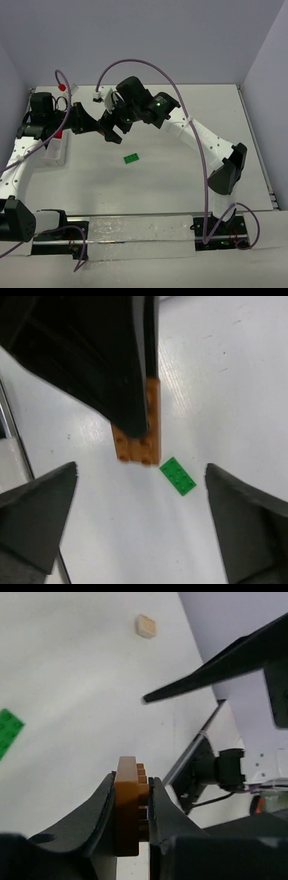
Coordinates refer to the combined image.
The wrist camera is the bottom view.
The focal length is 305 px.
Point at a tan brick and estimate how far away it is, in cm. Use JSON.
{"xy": [146, 626], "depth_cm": 59.0}
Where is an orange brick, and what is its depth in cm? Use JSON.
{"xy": [126, 789], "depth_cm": 11.9}
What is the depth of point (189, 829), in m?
0.082
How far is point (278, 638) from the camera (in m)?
0.123
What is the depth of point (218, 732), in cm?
82.8
